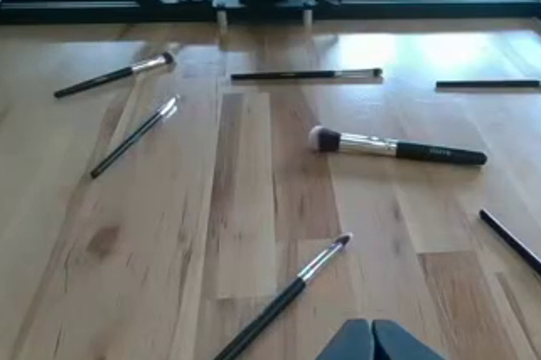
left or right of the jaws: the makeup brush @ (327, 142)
left
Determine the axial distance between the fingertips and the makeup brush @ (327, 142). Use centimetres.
34.5 cm
